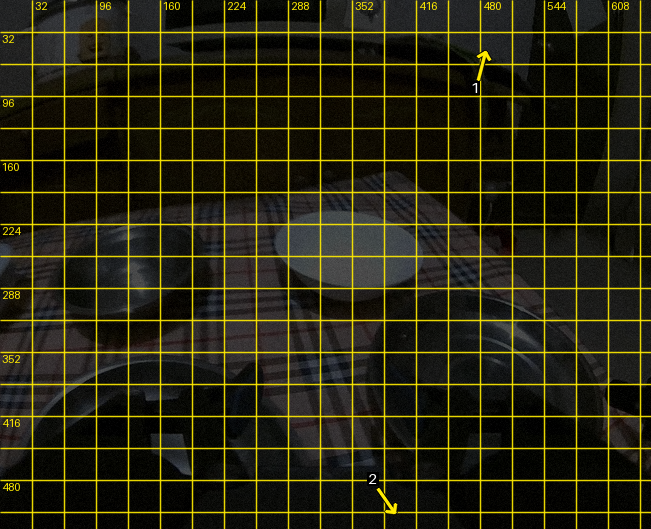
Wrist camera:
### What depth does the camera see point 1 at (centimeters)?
91.5 cm.

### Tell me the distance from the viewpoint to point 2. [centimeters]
4.6 cm.

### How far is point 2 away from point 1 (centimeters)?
127.5 cm.

